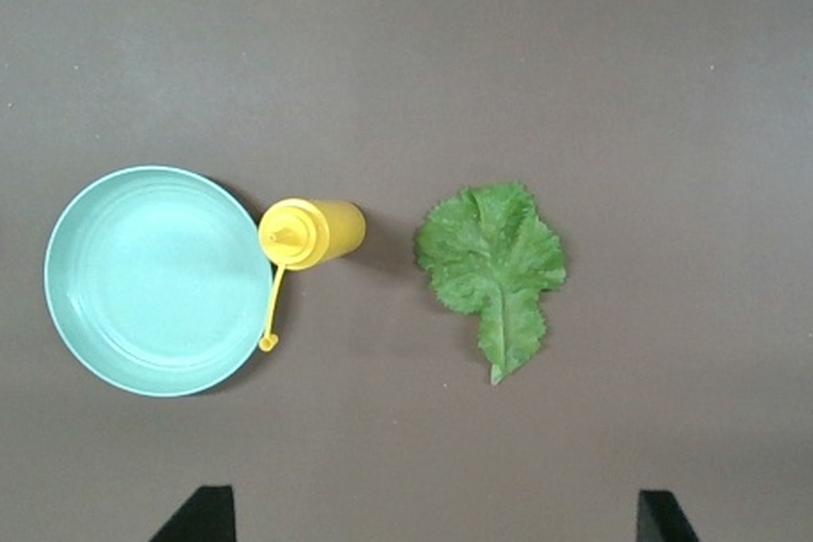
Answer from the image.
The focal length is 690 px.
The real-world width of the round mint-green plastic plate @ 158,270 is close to 19.4 cm.
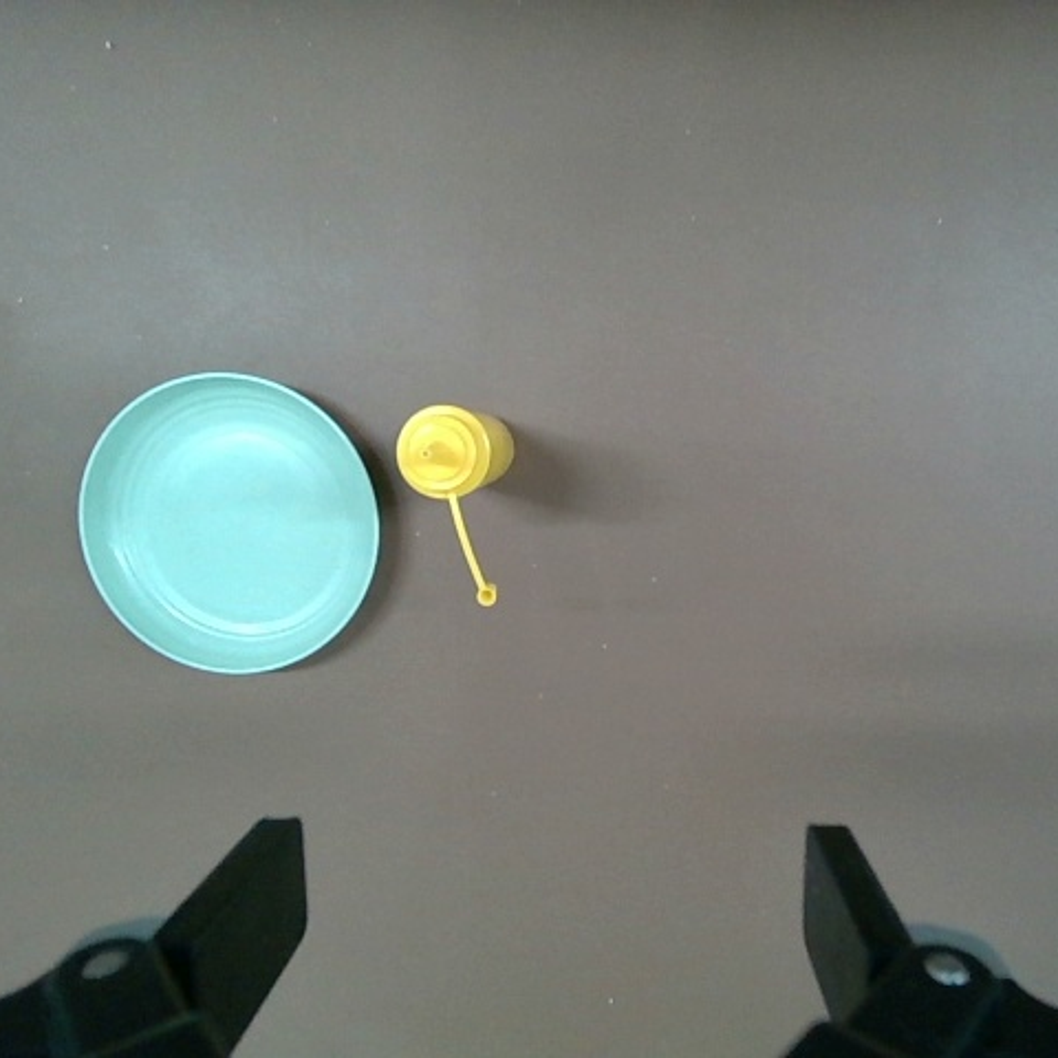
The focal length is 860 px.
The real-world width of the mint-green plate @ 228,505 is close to 19.6 cm.
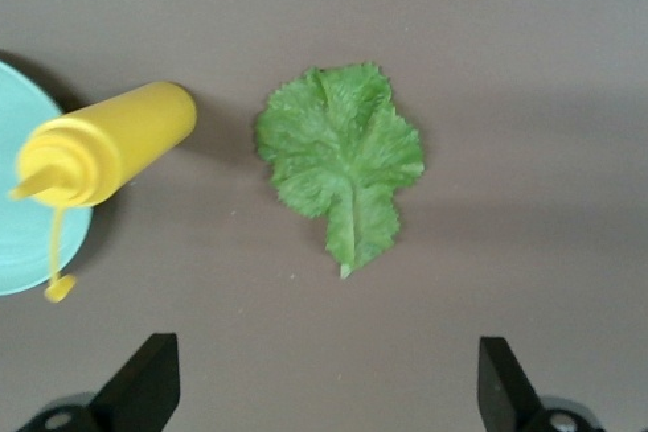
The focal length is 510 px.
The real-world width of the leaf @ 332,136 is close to 10.7 cm.
